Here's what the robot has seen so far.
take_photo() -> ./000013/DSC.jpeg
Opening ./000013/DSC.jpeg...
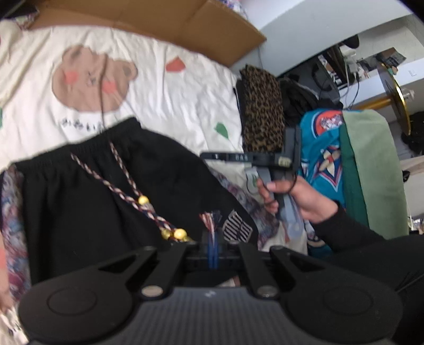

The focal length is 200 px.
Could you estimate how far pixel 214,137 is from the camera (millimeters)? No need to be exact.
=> 529
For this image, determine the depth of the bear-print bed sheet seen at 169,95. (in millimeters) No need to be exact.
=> 461
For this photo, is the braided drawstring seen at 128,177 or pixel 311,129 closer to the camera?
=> braided drawstring seen at 128,177
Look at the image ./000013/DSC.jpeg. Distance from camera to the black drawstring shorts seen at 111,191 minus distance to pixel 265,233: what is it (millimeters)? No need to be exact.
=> -206
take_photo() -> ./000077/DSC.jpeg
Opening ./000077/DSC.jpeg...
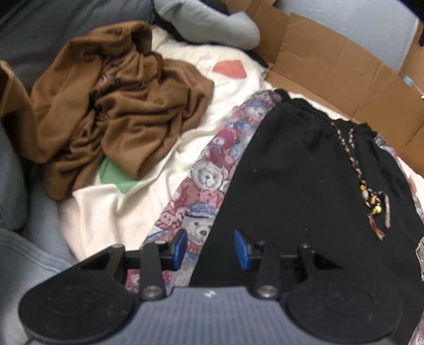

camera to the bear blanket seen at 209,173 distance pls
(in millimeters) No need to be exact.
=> 231
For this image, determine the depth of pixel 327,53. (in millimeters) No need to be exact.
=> 393
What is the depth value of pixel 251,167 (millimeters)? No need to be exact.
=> 240
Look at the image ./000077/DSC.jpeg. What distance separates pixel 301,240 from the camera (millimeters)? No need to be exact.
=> 197
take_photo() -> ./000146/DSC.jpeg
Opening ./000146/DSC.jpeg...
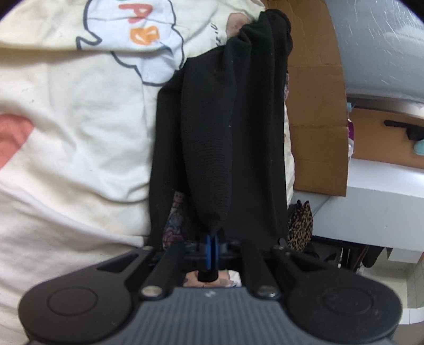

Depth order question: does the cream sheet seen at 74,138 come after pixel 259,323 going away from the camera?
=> Yes
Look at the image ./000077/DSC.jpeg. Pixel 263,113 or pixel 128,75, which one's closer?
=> pixel 128,75
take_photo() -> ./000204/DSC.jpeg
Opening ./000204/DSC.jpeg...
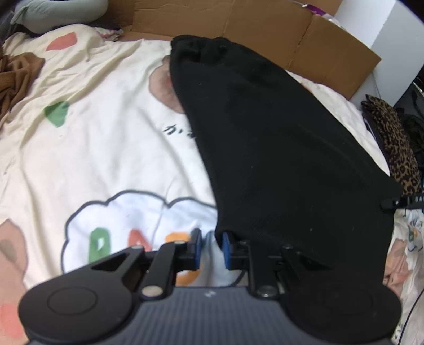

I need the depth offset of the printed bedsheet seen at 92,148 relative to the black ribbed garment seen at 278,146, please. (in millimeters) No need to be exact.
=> -37
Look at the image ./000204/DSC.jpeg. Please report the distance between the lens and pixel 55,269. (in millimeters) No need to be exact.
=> 114
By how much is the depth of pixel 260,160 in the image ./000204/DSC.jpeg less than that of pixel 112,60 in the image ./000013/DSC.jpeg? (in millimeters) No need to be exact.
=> 170
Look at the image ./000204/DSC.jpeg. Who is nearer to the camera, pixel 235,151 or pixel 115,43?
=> pixel 235,151
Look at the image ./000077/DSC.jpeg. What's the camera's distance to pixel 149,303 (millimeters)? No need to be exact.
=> 54
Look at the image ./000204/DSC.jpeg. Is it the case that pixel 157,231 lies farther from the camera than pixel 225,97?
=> No
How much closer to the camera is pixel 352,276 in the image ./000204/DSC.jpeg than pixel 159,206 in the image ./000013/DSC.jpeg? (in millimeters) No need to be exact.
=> 299
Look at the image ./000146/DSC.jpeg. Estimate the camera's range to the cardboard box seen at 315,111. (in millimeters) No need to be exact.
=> 550
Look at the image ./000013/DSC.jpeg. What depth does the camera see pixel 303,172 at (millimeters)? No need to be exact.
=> 735
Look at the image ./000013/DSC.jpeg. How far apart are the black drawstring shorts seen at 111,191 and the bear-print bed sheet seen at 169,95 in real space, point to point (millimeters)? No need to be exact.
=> 296
